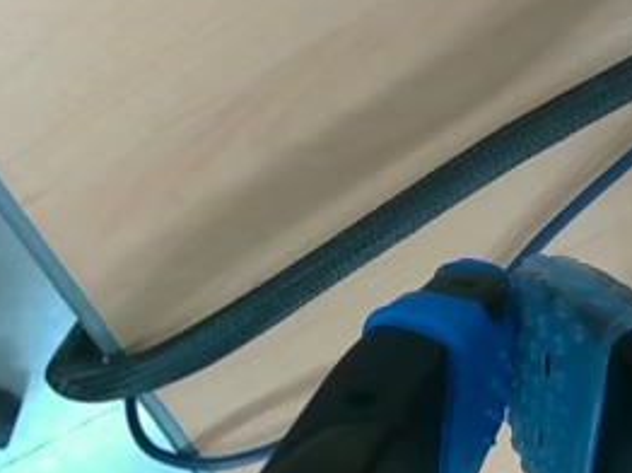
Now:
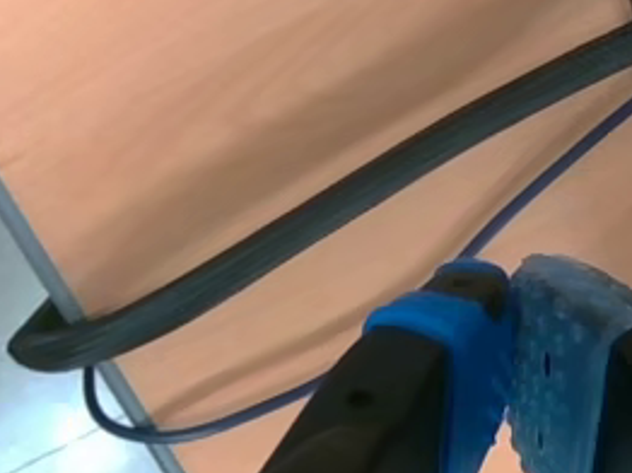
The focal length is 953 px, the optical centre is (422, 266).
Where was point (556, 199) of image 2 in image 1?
[606, 207]
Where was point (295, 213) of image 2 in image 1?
[332, 243]
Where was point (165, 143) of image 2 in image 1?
[193, 171]
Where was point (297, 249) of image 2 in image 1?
[336, 279]
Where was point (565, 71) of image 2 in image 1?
[616, 83]
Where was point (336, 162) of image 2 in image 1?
[373, 182]
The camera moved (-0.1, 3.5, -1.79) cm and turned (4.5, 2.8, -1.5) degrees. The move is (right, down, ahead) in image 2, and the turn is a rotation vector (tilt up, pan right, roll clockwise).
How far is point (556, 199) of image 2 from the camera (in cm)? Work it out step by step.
Same point in image 1: (606, 207)
Lens distortion: small
Without the rotation = (606, 207) rotated by (-4.5, -2.8, 1.5) degrees = (558, 286)
Parallax in y = 286 − 199 = 87 px
Pixels from centre = 286 − 266 = 20 px
Depth = (focal length × move down − pixels from centre × move ahead) ÷ parallax = (953 × 3.5 − 20 × (-1.79)) ÷ 87 = (3335.5 − (-35.8)) ÷ 87 = 3371.3 ÷ 87 = 38.8 cm
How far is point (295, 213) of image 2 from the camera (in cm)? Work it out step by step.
Same point in image 1: (332, 243)
Lens distortion: small
Without the rotation = (332, 243) rotated by (-4.5, -2.8, 1.5) degrees = (284, 315)
Parallax in y = 315 − 213 = 102 px
Pixels from centre = 315 − 266 = 49 px
Depth = (focal length × move down − pixels from centre × move ahead) ÷ parallax = (953 × 3.5 − 49 × (-1.79)) ÷ 102 = (3335.5 − (-87.71)) ÷ 102 = 3423.21 ÷ 102 = 33.6 cm
